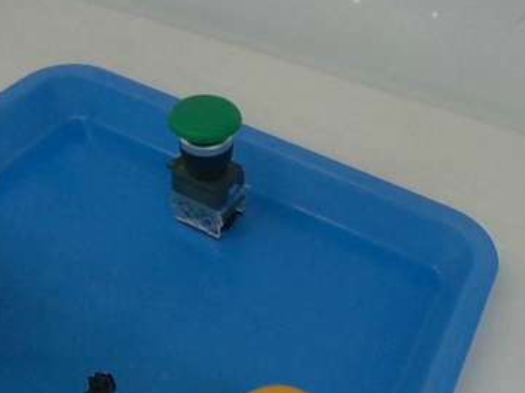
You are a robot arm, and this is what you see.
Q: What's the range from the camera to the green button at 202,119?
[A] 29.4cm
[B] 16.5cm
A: A
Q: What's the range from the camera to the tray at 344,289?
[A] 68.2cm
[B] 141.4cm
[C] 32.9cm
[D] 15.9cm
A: C
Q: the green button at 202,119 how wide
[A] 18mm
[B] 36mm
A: B
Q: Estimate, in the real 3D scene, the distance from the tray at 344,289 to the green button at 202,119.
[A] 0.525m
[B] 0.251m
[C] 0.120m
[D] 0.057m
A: C
